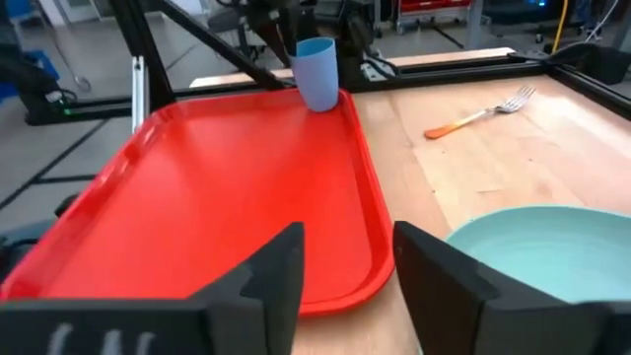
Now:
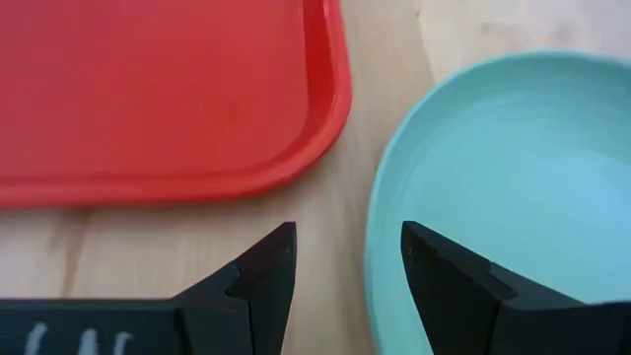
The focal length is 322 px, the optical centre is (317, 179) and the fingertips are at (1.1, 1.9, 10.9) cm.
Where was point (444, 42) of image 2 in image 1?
[454, 206]
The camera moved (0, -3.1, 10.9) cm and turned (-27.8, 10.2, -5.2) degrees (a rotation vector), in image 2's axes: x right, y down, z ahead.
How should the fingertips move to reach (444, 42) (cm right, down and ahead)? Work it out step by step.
Match in image 1: (454, 206)
Lens distortion: small
Corrected for the turn = (454, 206) rotated by (27.8, -10.2, 5.2) degrees = (401, 56)
Disparity in x = 401 - 444 = -43 px
Pixels from centre = 401 - 317 = 84 px
Depth = (focal length * move right - pixels from centre * move ahead) / disparity = (322 * 0 - 84 * 10.9) / (-43) = (0 - 915.6) / (-43) = -915.6 / (-43) = 21.3 cm
Right of the camera = (x - centre x) * depth / focal length = (444 - 317) * 21.3 / 322 = 8.4 cm
Down from the camera = (y - centre y) * depth / focal length = (42 - 179) * 21.3 / 322 = -9.1 cm
From the fingertips = (right, down, depth) - fingertips = (8.4, -9.1, 21.3) - (1.1, 1.9, 10.9) = (7.3, -11.0, 10.4) cm
Would the fingertips close on that exact spot? no
